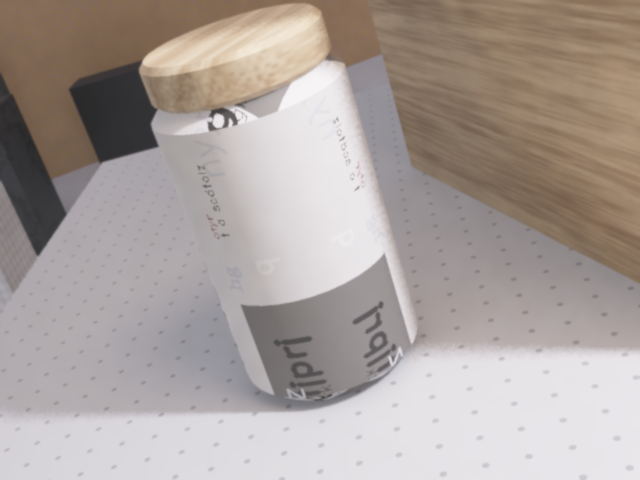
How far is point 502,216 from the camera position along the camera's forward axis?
40.0 centimetres

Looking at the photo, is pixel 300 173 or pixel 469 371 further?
pixel 469 371

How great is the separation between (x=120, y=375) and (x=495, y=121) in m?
0.188

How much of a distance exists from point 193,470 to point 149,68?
133 millimetres

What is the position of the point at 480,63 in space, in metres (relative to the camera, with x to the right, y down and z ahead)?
(0.065, -0.072, 0.364)

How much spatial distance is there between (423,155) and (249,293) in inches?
7.60

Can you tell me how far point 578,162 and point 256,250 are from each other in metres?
0.126

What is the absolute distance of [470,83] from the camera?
1.245 feet

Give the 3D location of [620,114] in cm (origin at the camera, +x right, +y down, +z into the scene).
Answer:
(9.8, -4.1, 29.2)

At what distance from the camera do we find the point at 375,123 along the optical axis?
1.845ft

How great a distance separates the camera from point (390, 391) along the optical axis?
308mm

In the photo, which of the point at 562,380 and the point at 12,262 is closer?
the point at 562,380

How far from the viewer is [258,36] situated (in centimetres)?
26.9

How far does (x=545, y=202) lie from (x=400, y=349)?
0.096 metres

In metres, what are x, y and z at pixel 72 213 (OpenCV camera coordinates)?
(-0.159, -0.017, 0.576)

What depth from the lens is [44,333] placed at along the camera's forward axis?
16.87 inches

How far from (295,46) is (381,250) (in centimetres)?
7.6

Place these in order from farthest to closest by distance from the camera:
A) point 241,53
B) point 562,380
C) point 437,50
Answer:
point 437,50 → point 562,380 → point 241,53

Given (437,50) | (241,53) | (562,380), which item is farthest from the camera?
(437,50)

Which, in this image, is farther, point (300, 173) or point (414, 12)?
point (414, 12)

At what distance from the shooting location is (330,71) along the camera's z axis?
280 mm

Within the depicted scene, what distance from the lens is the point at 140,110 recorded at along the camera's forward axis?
3.451 metres

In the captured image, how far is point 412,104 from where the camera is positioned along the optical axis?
0.446 meters
